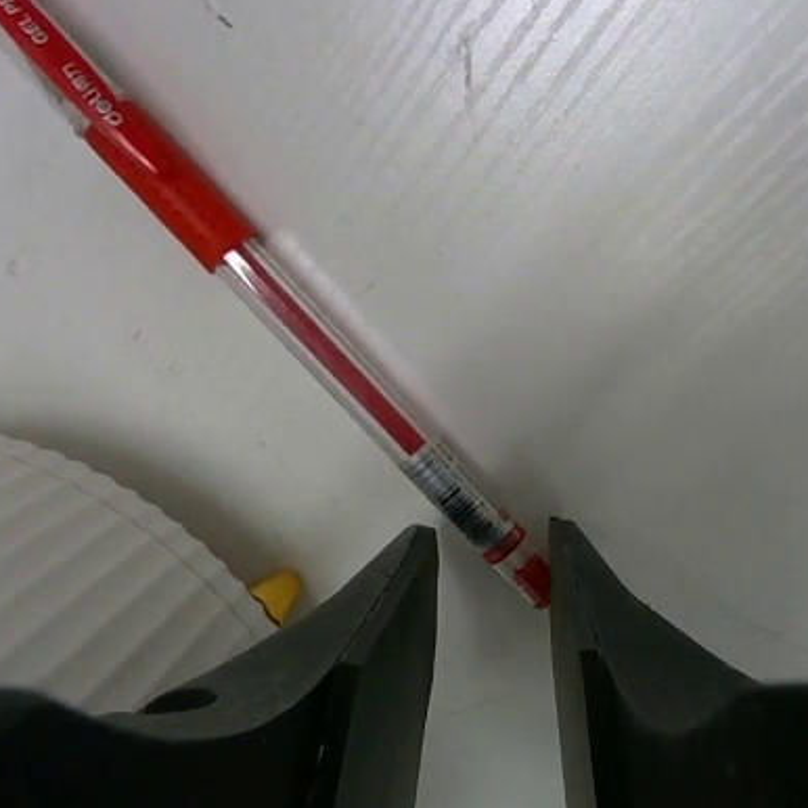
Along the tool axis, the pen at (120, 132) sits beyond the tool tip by 0.044 m.
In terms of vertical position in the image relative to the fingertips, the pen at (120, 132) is further up.
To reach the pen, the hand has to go left.
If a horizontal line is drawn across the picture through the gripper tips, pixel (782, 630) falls below it.
